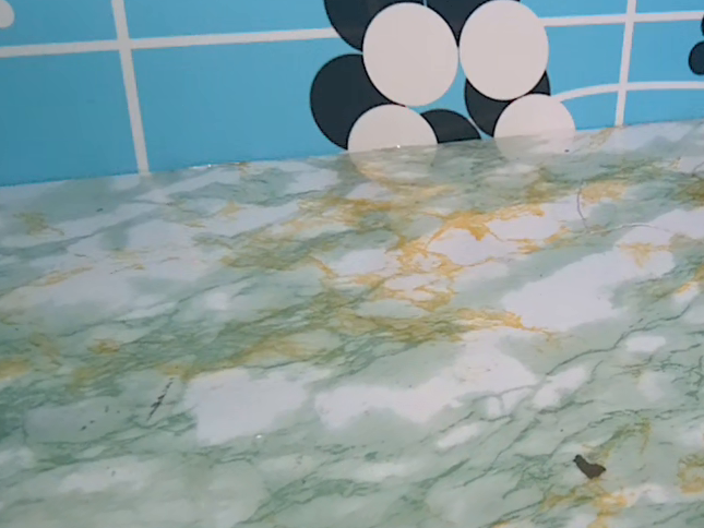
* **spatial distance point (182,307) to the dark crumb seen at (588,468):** 203 mm
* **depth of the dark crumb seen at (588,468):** 244 mm
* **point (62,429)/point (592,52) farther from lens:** point (592,52)
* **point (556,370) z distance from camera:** 290 mm
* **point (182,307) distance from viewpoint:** 368 mm
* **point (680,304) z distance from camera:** 315 mm
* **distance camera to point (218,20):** 471 mm
